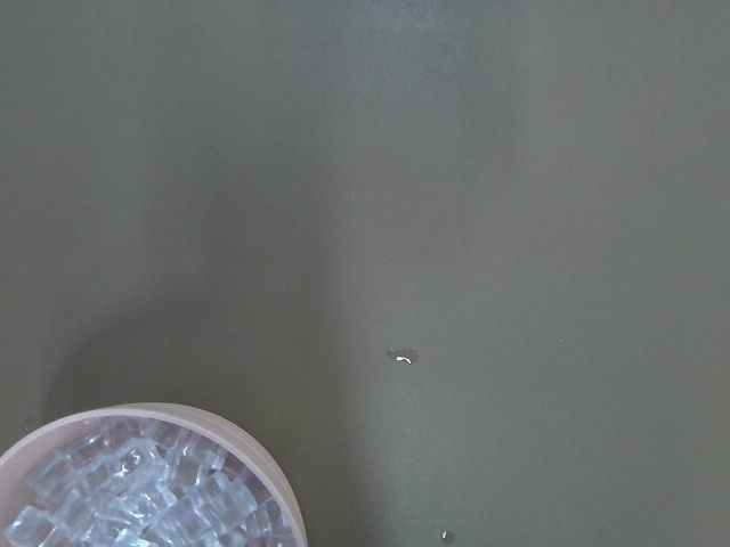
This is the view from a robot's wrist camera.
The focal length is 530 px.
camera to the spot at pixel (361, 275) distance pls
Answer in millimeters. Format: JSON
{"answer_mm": 374}
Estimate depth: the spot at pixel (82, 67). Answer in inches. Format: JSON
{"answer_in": 14.7}
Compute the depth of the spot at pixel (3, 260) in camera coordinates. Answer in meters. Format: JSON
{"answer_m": 0.381}
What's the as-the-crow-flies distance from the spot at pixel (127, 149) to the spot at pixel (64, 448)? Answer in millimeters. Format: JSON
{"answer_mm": 203}
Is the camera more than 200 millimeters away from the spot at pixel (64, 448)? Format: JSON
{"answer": true}
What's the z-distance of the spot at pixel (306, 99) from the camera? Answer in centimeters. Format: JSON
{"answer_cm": 37.0}
